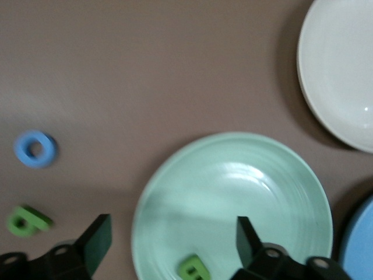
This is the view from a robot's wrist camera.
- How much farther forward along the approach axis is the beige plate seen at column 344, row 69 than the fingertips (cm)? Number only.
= 9.7
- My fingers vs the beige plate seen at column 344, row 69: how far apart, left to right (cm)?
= right 18.3
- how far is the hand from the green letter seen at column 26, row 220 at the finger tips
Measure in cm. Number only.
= 14.4
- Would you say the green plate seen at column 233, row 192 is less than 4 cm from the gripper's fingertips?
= No
